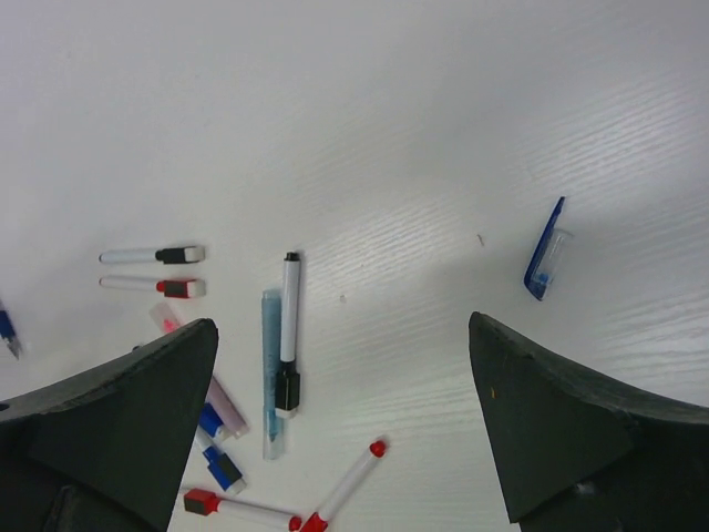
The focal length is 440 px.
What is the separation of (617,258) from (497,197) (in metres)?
0.062

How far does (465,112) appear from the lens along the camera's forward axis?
0.739 feet

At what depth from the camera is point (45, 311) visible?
411 millimetres

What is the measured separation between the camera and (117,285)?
0.351 meters

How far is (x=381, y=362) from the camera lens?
0.263 metres

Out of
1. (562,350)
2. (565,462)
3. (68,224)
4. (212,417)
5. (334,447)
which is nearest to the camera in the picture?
(565,462)

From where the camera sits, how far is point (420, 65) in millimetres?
233

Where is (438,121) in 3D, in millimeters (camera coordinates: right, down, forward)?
(43, -78, 232)

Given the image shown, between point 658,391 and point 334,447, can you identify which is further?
point 334,447

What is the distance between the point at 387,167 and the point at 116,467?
0.651 feet

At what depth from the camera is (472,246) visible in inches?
9.12

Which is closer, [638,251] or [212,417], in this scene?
[638,251]

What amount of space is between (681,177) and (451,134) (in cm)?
10.6

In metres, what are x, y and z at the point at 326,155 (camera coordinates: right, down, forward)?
(-0.018, -0.068, 0.263)

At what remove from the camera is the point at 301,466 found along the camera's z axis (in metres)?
0.299

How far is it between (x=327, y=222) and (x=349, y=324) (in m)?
0.064

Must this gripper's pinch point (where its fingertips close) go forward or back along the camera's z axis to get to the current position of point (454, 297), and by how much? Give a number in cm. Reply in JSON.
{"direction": "forward", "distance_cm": 9.0}

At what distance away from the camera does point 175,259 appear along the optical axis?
0.313 metres

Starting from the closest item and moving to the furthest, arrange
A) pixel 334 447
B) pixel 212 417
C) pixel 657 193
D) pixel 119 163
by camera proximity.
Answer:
pixel 657 193
pixel 334 447
pixel 212 417
pixel 119 163

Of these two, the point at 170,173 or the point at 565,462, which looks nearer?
the point at 565,462

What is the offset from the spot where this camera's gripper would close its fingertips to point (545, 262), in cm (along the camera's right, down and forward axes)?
(9.8, -2.3, 6.5)

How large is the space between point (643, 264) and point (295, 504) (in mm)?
265

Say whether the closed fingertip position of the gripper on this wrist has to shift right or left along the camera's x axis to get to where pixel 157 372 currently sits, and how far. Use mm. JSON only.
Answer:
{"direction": "left", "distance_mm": 43}

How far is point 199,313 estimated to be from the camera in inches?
12.72

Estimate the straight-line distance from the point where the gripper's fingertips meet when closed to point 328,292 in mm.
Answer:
125

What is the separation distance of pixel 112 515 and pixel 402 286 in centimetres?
18.6

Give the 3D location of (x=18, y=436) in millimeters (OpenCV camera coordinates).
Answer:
(-49, 24, 62)
